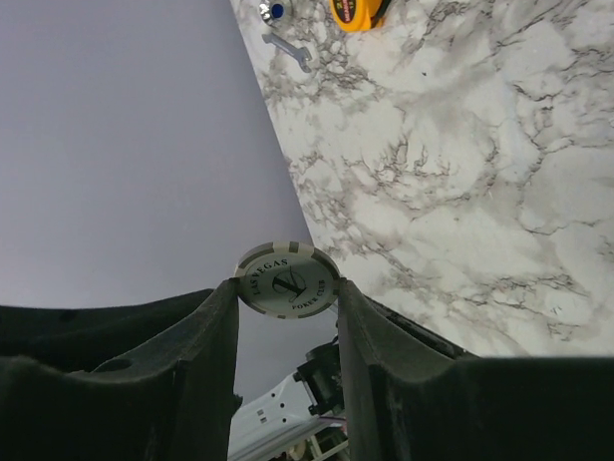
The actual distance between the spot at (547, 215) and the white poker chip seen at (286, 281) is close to 19.8 centimeters.
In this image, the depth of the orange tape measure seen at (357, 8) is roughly 31.9 centimeters.
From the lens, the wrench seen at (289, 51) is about 51.5 centimeters away.
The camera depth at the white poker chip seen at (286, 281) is 14.6 centimeters.
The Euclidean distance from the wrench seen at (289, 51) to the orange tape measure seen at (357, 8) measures 21.4 centimeters.
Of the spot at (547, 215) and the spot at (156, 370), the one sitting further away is the spot at (547, 215).
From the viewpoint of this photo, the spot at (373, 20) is 32.0 centimeters away.
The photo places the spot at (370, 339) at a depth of 8.5 centimeters.
